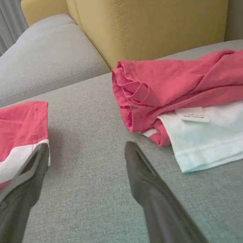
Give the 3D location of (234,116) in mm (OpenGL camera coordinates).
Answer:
(106, 4, -204)

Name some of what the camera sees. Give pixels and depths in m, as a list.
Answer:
- yellow upholstered backrest (145, 17): 0.495 m

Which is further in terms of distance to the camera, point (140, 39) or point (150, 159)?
point (140, 39)

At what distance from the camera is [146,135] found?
0.688 feet

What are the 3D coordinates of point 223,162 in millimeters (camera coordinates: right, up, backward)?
(85, -35, -176)

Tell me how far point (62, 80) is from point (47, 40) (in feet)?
1.61

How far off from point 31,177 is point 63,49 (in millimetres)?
747

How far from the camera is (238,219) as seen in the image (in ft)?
0.47

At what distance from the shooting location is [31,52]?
780mm

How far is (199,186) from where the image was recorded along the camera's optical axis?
16.4 centimetres

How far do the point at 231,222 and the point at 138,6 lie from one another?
480 mm

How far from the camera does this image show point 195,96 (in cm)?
21.1

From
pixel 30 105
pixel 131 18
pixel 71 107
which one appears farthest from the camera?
pixel 131 18

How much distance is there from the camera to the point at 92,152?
205mm

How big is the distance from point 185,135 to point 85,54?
56.5 centimetres

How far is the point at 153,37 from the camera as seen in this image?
526 millimetres

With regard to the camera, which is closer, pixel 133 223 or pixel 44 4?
pixel 133 223

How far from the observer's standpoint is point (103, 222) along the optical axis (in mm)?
147
